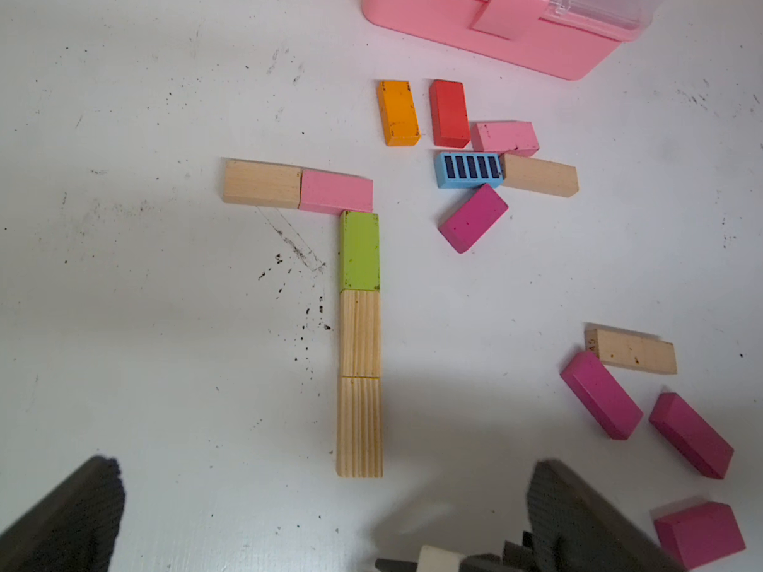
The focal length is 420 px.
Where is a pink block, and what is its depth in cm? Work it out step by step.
Location: (337, 193)
Edge pixels: (300, 189), (372, 199)
Span in the image = √((372 - 300)² + (199 - 189)²) = 73 px
Physical span ≈ 5.9 cm
Distance from the camera = focal length × physical span / span in the image = 420 × 5.9 / 73 = 33.9 cm
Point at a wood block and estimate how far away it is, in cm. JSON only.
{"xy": [262, 183], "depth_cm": 33.0}
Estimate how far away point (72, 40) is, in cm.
35.2
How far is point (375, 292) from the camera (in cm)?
31.9
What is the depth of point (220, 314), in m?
0.30
